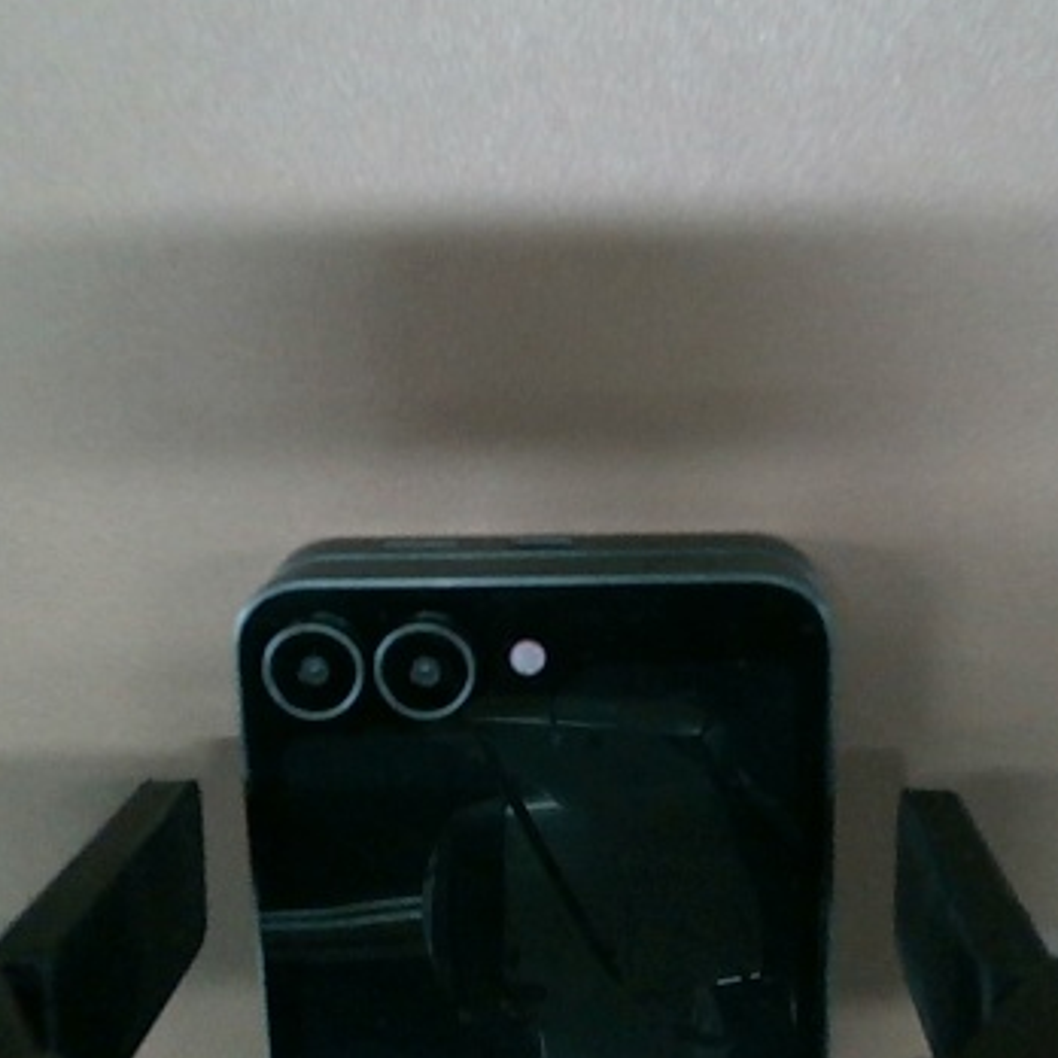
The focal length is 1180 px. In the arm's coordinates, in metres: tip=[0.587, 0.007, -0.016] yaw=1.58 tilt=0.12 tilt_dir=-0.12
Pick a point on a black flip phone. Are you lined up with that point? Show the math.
Black flip phone: at (539, 758)
Spot straight below the gripper: (552, 814)
Gap right in the picture ≈ 0.001 m
Gap up in the picture ≈ 0.022 m
Picture right, in the arm's axes = (cos(yaw), sin(yaw)) = (cos(1.58), sin(1.58)) = (-0.009, 1.000)
Picture up, in the arm's axes = (-sin(yaw), cos(yaw)) = (-1.000, -0.009)
Move = gap right * picture right + gap up * picture up = 0.001 * (-0.009, 1.000) + 0.022 * (-1.000, -0.009) = (-0.022, 0.001) m
New position = tip + move = (0.587, 0.007) + (-0.022, 0.001) = (0.565, 0.008) m
Length of the move = sqrt((-0.022)^2 + 0.001^2) = 0.022 m
Lined up (within 0.02 m)? 0.022 >= 0.02, so no
